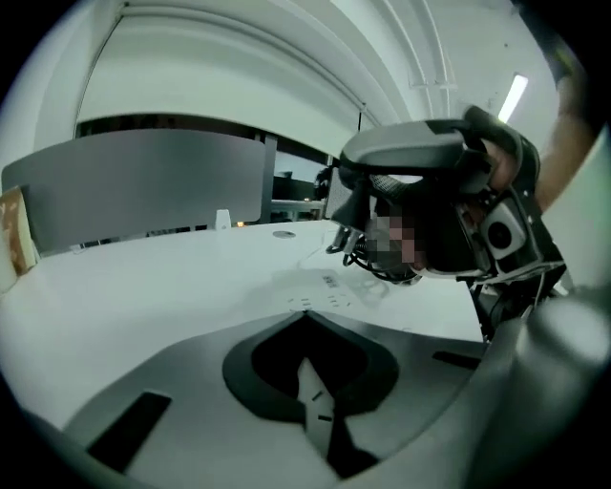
<question>Can you tell how much farther the camera is from point (219, 206) than from the strip located at (331, 296), in cm?</question>
<answer>15.6cm</answer>
<question>Determine whether point (185, 288) is positioned farther from the camera than point (284, 278). Answer yes or no.</question>
<answer>no</answer>
<question>Say the depth of point (247, 308). Answer in cm.</question>
<answer>14.9cm</answer>
<question>Could you estimate how far point (326, 157) is from the camera, in cm?</question>
<answer>94.4cm</answer>
<question>At what distance from the camera does point (333, 200) appear, in cm?</question>
<answer>66.6cm</answer>
